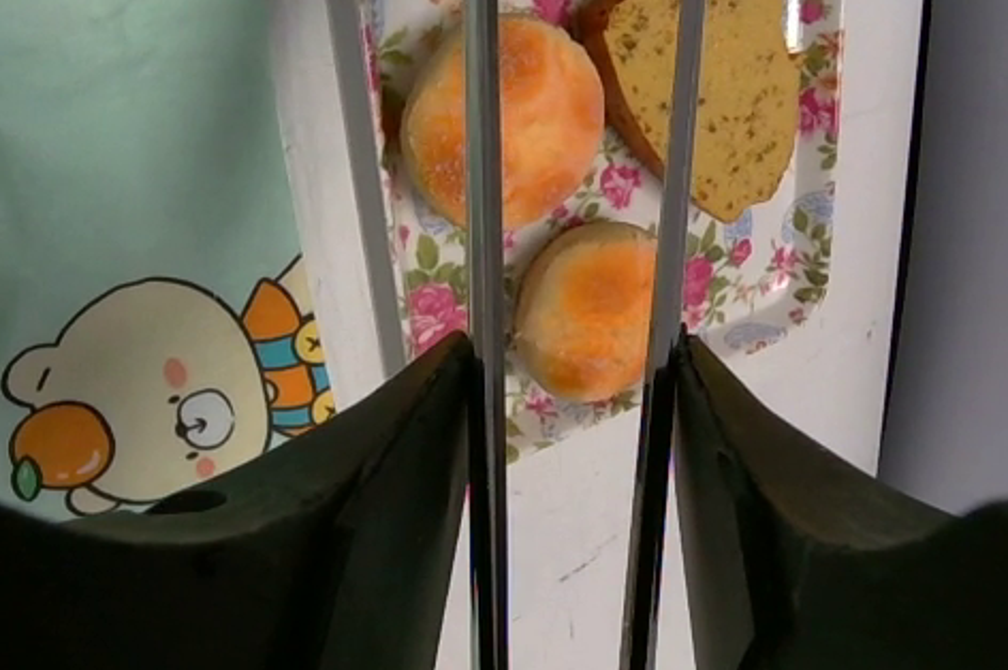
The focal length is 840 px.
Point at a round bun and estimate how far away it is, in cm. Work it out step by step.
Location: (579, 323)
Edges: (574, 399), (591, 225)
Span in the image = √((591 − 574)² + (399 − 225)²) = 175 px
True span ≈ 6.1 cm
Depth = focal length × true span ÷ span in the image = 840 × 6.1 ÷ 175 = 29.3 cm
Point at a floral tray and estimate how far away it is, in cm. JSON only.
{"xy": [761, 265], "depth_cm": 38.8}
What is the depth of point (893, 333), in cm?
50.8
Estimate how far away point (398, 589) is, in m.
0.093
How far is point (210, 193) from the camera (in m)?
0.231
